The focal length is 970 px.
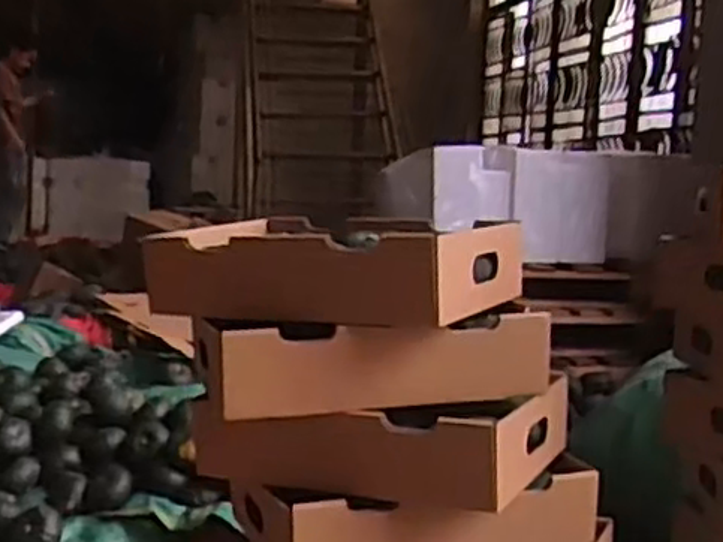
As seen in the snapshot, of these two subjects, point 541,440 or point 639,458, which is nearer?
point 541,440

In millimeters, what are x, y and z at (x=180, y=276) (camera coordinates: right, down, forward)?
(-189, 5, 1007)

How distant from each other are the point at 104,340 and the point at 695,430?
67.60 inches

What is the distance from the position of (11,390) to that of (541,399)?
155.9 cm

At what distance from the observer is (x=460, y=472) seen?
90.9cm

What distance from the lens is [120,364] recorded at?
7.775 feet

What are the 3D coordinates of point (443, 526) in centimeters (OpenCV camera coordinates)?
(7.9, 24.5, 93.3)

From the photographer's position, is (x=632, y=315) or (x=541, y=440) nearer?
(x=541, y=440)

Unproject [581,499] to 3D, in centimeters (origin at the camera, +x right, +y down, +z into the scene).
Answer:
(22.9, 23.8, 101.8)

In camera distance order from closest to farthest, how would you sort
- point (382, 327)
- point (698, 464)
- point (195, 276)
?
point (382, 327) < point (195, 276) < point (698, 464)

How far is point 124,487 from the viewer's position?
6.316 feet

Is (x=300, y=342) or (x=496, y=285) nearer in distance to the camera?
(x=300, y=342)

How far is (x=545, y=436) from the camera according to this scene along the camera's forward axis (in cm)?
101.6

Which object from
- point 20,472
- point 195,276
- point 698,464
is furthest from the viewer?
point 20,472

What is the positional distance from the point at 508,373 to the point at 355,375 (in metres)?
0.156

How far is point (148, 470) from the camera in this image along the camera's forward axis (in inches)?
76.47

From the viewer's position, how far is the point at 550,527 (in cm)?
101.1

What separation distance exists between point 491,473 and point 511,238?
26.8cm

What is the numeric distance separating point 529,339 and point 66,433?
4.356 ft

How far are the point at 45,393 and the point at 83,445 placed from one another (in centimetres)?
24.5

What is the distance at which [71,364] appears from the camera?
2.354 meters

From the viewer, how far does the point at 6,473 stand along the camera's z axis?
1.942 metres

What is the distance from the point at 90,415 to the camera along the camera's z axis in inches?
82.70
